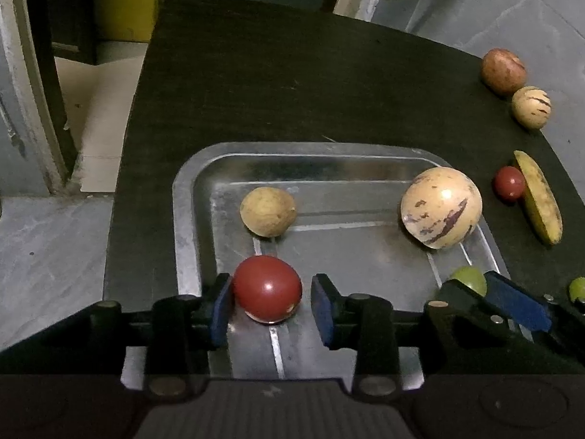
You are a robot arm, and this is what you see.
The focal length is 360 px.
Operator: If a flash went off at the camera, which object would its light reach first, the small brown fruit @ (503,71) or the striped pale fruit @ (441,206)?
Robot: the striped pale fruit
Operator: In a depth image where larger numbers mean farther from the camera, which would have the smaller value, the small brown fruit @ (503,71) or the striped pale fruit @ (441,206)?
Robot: the striped pale fruit
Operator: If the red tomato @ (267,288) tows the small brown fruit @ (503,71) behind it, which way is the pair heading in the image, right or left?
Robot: left
